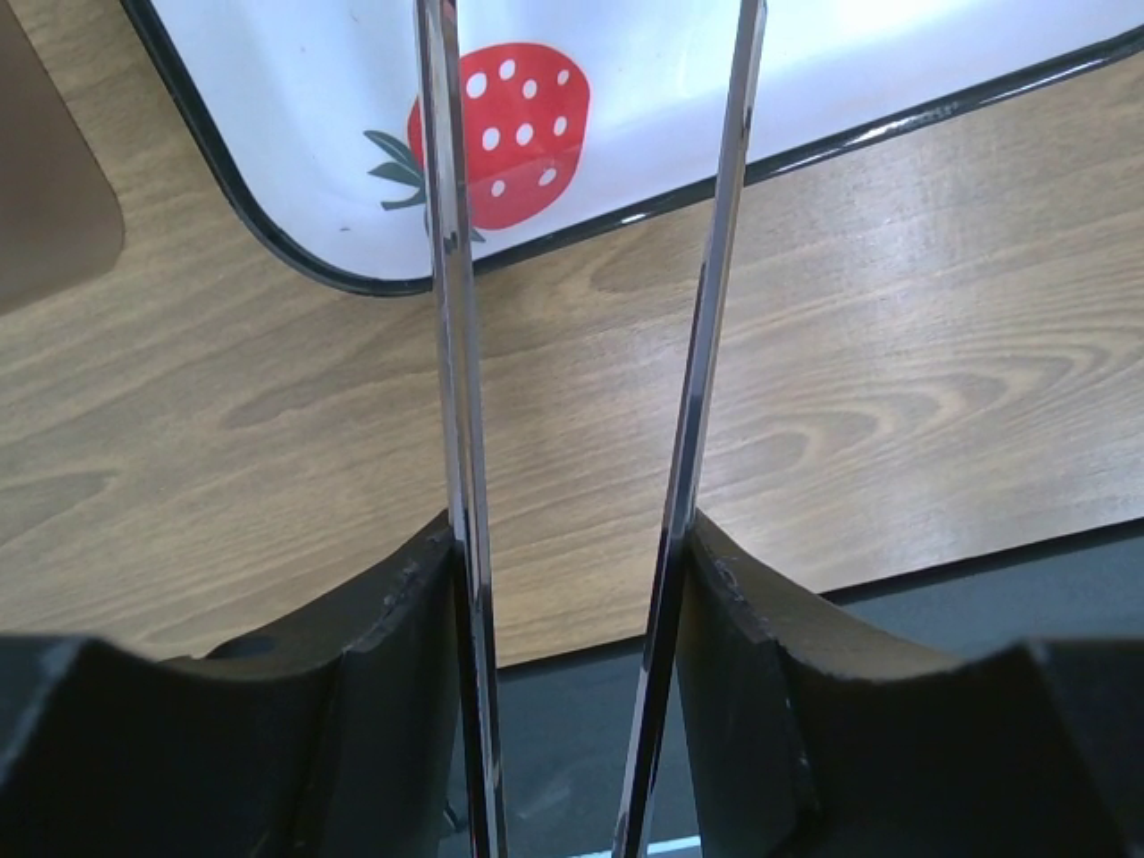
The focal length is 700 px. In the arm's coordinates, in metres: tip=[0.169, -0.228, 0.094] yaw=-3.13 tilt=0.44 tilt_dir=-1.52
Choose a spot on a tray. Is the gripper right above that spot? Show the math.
Tray: at (594, 108)
Going straight down, the gripper lands at: (577, 375)
Gap right in the picture: about 0.005 m
Gap up in the picture: about 0.079 m
Picture right, in the arm's axes = (cos(yaw), sin(yaw)) = (cos(-3.13), sin(-3.13)) = (-1.000, -0.012)
Picture up, in the arm's axes = (-sin(yaw), cos(yaw)) = (0.012, -1.000)
Move = gap right * picture right + gap up * picture up = 0.005 * (-1.000, -0.012) + 0.079 * (0.012, -1.000) = (-0.004, -0.079) m
Goal = tip + move = (0.169, -0.228) + (-0.004, -0.079) = (0.165, -0.307) m
Length of the move = sqrt((-0.004)^2 + (-0.079)^2) = 0.079 m
Lined up (within 0.02 m)? 0.079 >= 0.02, so no
